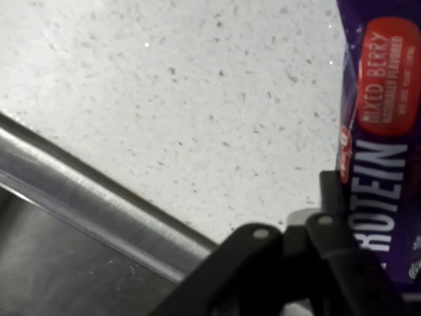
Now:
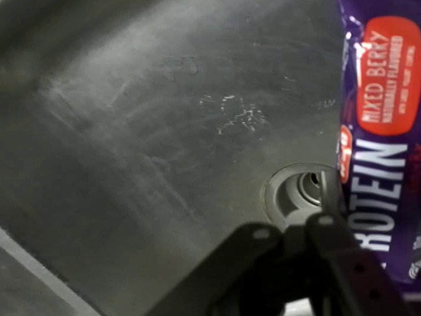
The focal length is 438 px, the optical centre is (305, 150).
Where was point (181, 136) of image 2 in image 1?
[92, 301]
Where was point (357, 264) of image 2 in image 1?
on the gripper
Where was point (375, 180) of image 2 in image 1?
moved
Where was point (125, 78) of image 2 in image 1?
[27, 274]
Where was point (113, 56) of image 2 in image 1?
[9, 262]
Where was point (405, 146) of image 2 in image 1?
moved
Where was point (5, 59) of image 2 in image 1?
out of view
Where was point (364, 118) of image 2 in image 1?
moved
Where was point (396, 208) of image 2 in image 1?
moved
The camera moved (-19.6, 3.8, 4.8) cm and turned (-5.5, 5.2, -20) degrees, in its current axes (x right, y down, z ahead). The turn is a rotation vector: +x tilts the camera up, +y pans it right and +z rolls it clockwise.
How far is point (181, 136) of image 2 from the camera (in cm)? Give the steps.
Same point in image 1: (92, 301)
Lens distortion: small
Corrected for the turn = (92, 301) rotated by (5.5, -5.2, 20) degrees = (12, 172)
Shift in x = 12 - 181 = -169 px
Pixels from centre = 12 - 305 = -293 px
Depth = (focal length · move right - pixels from centre · move ahead) / shift = (438 · (-19.6) - (-293) · 4.8) / (-169) = (-8584.8 - (-1406.4)) / (-169) = -7178.4 / (-169) = 42.5 cm
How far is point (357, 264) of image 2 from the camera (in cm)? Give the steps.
Same point in image 1: it moves with the camera, so can't triangulate
Depth ≈ 9.7 cm
